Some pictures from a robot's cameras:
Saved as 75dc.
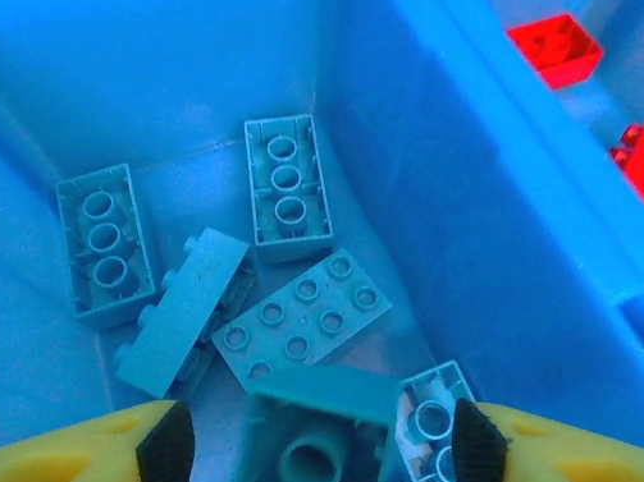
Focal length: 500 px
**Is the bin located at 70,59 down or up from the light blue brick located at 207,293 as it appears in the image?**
up

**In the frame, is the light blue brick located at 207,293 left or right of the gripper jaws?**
left

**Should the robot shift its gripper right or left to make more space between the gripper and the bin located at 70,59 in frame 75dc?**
right

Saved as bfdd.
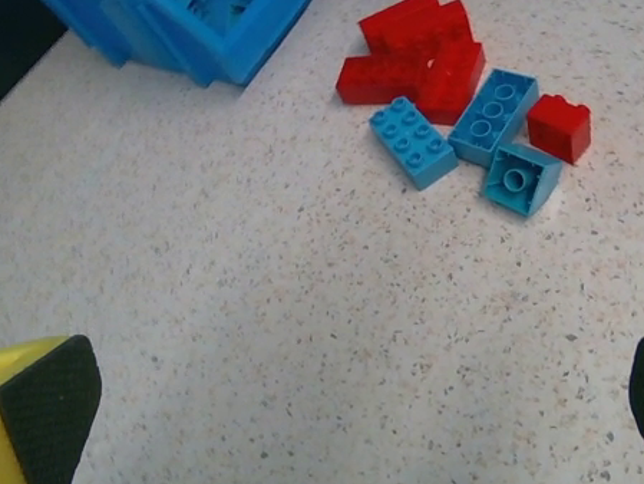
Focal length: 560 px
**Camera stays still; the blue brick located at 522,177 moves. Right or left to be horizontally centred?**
left

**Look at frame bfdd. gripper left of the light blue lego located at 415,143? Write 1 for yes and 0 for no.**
1

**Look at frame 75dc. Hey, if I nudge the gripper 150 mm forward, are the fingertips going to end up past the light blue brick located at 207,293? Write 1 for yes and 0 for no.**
1

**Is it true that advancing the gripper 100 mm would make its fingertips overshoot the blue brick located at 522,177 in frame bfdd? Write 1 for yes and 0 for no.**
0

